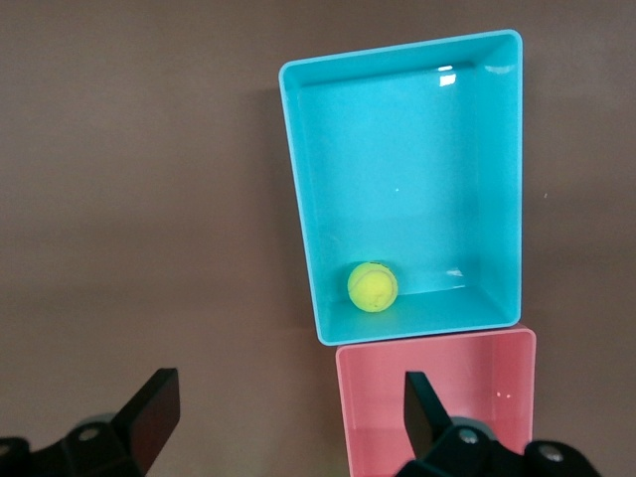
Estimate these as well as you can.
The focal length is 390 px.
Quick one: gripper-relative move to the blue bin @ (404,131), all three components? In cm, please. 12 cm right, 16 cm up, 35 cm forward
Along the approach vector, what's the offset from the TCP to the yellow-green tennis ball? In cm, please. 33 cm
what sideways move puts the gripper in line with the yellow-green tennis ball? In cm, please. 8 cm right
